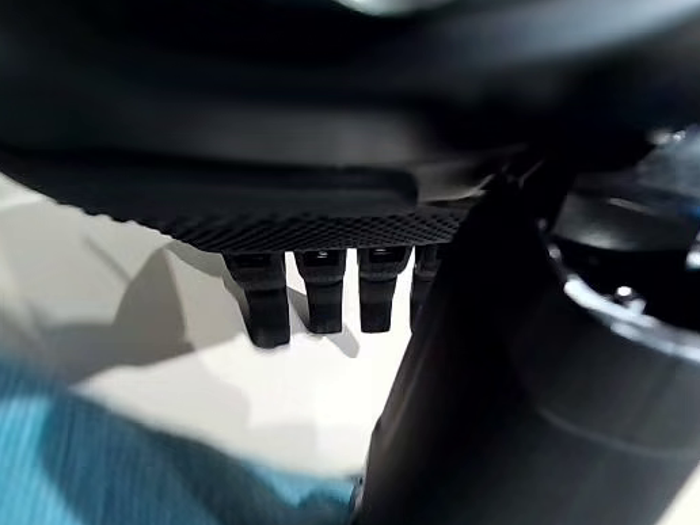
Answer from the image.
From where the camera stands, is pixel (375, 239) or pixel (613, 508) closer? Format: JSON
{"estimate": "pixel (613, 508)"}

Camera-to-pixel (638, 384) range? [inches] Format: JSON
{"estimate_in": 1.9}

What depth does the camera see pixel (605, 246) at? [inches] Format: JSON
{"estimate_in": 2.5}

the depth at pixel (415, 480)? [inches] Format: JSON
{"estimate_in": 2.7}

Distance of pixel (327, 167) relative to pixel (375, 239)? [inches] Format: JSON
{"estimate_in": 1.3}

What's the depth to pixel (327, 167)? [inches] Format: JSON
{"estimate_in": 2.4}

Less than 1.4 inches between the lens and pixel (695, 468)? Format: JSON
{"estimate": false}

